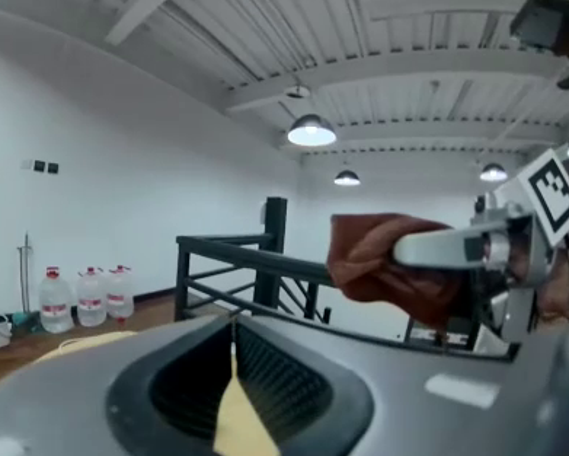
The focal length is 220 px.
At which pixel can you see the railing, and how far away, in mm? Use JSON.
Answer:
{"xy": [275, 228], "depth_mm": 1881}

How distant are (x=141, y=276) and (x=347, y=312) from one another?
12.875 feet

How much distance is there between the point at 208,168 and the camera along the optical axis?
268.5 centimetres

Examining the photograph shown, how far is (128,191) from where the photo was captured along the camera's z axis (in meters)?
1.727

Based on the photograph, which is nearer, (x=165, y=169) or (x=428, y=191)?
(x=165, y=169)

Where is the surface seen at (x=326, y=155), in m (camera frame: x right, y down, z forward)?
(1.115, -1.827, 5.528)

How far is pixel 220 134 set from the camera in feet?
9.168

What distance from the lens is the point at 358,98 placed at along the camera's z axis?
296.1cm

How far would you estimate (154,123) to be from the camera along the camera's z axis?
185.7 centimetres

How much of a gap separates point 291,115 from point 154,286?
3.415 m

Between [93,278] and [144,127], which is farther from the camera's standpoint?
[144,127]

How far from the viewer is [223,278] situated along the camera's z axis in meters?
2.831

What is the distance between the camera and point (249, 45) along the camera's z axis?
1.852 meters

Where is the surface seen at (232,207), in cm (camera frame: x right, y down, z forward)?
(-78.6, -31.0, 325.7)

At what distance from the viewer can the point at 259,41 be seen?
179.7cm

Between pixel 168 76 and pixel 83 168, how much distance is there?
1373 millimetres

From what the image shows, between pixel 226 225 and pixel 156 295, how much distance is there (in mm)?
1414

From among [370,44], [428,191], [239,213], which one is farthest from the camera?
[428,191]
